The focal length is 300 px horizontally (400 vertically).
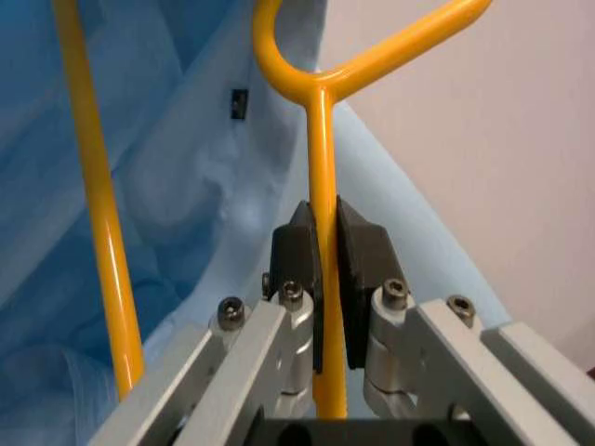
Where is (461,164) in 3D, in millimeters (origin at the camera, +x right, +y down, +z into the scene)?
(288, -70, 521)

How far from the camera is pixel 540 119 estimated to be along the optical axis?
1.569 ft

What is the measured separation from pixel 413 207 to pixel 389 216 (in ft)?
0.153

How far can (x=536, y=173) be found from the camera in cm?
49.4

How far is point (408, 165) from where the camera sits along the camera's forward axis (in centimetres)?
54.3

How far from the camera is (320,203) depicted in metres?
0.124

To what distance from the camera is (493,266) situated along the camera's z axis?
0.532 meters

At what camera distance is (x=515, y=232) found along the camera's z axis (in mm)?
516

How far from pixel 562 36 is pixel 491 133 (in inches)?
5.08

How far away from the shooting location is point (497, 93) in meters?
0.486

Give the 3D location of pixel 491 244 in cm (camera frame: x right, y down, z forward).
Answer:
(34.5, 3.4, 52.8)

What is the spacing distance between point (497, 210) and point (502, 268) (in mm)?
79

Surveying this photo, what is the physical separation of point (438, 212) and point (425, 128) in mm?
113

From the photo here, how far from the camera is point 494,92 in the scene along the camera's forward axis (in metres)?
0.487
